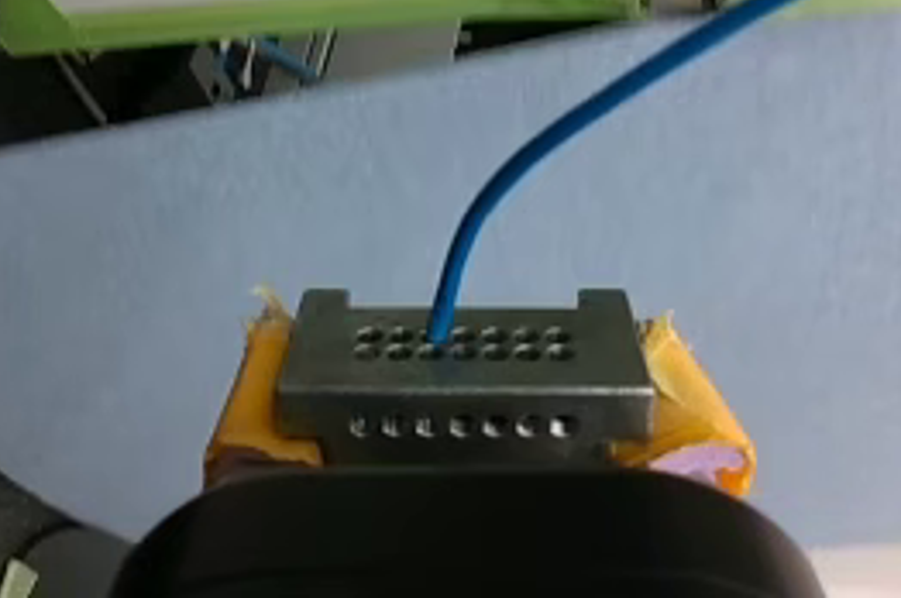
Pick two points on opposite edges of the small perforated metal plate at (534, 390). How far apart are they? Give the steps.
True span ≈ 4.0 cm
Edge pixels: (283, 376), (648, 376)
Apparent span = 648 - 283 = 365 px
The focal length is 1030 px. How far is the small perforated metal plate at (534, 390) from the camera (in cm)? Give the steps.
Distance = focal length × true span / apparent span = 1030 × 4.0 / 365 = 11.3 cm
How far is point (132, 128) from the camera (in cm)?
48.4
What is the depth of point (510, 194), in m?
0.517
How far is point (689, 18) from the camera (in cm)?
42.4
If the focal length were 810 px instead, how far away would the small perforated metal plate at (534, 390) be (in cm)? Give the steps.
Distance = focal length × true span / apparent span = 810 × 4.0 / 365 = 8.9 cm
